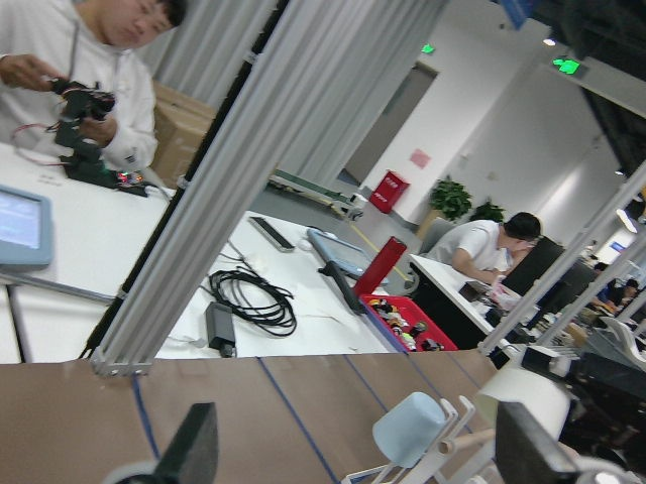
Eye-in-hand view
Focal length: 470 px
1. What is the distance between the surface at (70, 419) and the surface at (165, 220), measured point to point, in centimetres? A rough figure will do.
21 cm
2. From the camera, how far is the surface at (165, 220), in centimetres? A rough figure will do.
48 cm
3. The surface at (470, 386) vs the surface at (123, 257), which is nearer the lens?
the surface at (123, 257)
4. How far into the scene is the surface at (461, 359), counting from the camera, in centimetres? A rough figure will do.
108 cm
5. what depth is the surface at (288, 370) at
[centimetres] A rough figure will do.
69 cm
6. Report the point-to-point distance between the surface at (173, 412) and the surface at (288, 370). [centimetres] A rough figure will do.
20 cm
